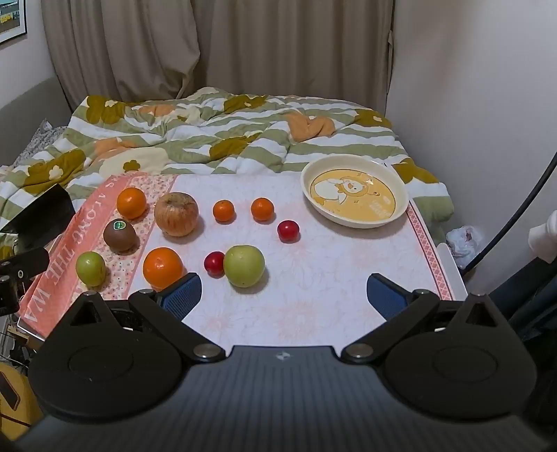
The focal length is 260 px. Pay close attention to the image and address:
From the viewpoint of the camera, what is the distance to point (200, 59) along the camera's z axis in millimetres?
1264

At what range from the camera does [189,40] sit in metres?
1.104

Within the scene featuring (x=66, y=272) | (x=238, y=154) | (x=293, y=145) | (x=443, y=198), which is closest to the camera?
(x=66, y=272)

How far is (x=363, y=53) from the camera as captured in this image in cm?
128.2

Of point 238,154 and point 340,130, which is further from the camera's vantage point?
point 340,130

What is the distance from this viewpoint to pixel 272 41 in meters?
1.250

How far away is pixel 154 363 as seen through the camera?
4.7 centimetres

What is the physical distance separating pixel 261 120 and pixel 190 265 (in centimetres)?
88.1

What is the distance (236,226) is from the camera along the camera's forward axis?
0.417 metres

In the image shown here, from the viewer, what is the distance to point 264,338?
0.285 m

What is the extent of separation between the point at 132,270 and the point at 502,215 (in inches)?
37.55

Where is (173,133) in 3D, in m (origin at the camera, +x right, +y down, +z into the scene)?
(-0.460, -0.341, 1.005)

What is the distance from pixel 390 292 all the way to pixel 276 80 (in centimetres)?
157.4

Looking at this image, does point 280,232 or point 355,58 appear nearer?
point 280,232

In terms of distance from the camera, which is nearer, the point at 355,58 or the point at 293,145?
the point at 293,145

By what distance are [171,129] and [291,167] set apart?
0.568 m

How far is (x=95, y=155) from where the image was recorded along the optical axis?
871 millimetres

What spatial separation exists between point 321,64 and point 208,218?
1.338 metres

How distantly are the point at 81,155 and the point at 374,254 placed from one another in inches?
45.77

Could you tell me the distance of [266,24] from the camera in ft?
3.845

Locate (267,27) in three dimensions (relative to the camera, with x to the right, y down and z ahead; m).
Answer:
(-0.084, -1.040, 1.186)

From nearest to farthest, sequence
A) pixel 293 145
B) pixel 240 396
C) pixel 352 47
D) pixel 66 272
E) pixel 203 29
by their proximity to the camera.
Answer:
pixel 240 396 → pixel 66 272 → pixel 293 145 → pixel 203 29 → pixel 352 47

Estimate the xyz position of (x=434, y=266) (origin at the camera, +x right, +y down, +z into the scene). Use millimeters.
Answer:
(234, 82, 346)
